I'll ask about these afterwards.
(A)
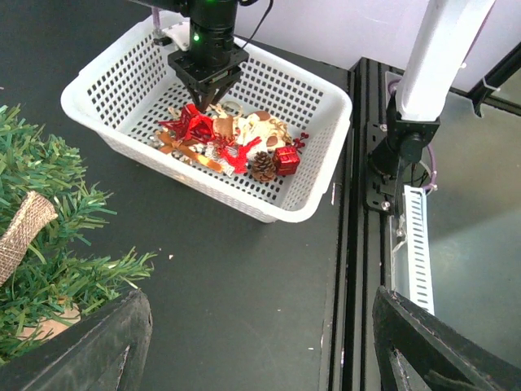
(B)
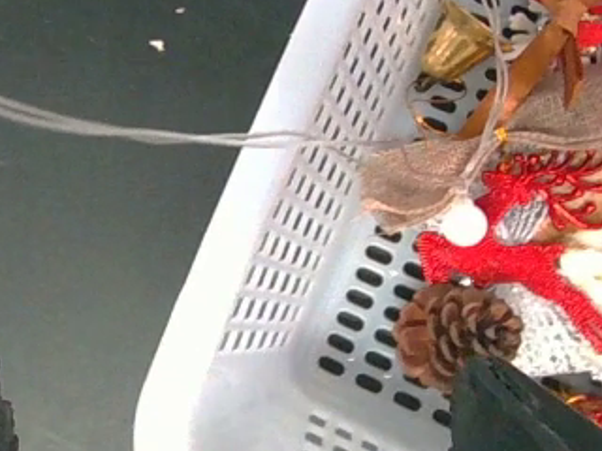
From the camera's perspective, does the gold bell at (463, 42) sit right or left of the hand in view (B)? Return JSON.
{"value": "right"}
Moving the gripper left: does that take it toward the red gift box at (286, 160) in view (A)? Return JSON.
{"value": false}
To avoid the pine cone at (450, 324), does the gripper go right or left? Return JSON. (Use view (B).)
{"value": "left"}
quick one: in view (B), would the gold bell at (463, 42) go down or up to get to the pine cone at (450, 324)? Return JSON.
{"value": "down"}
